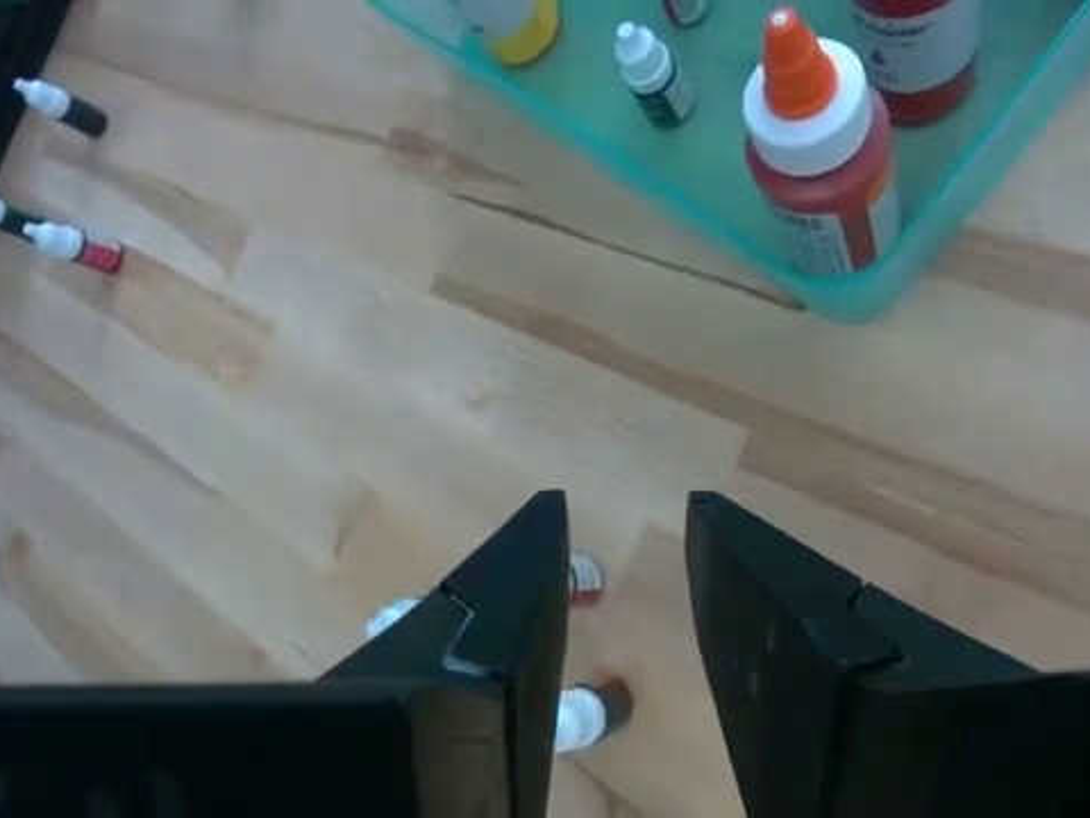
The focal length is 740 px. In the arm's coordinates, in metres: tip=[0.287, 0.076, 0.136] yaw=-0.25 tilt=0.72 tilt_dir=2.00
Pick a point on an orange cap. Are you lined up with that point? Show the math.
Orange cap: pixel (798, 67)
Spot straight below the gripper: (830, 537)
Error right in the image ≈ 0.019 m, ignoring height (the point only appears left of the landing spot because of the viewpoint)
Error up in the image ≈ 0.095 m
Image right, in the arm's axes = (cos(yaw), sin(yaw)) = (cos(-0.25), sin(-0.25)) = (0.969, -0.247)
Image up, in the arm's axes = (-sin(yaw), cos(yaw)) = (0.247, 0.969)
Move = error right × image right + error up × image up = 0.019 × (0.969, -0.247) + 0.095 × (0.247, 0.969) = (0.042, 0.087) m
Target = tip + move = (0.287, 0.076) + (0.042, 0.087) = (0.329, 0.163) m
Length of the move = √(0.042² + 0.087²) = 0.097 m
Lined up (within 0.02 m)? 0.097 ≥ 0.02, so no
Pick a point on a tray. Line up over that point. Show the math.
Tray: pixel (591, 112)
Spot straight below the gripper: (830, 537)
Error right in the image ≈ -0.085 m
Error up in the image ≈ 0.173 m
Image right, in the arm's axes = (cos(yaw), sin(yaw)) = (cos(-0.25), sin(-0.25)) = (0.969, -0.247)
Image up, in the arm's axes = (-sin(yaw), cos(yaw)) = (0.247, 0.969)
Move = error right × image right + error up × image up = -0.085 × (0.969, -0.247) + 0.173 × (0.247, 0.969) = (-0.040, 0.189) m
Target = tip + move = (0.287, 0.076) + (-0.040, 0.189) = (0.247, 0.265) m
Length of the move = √((-0.040)² + 0.189²) = 0.193 m
Already lined up (within 0.02 m)? 0.193 ≥ 0.02, so no
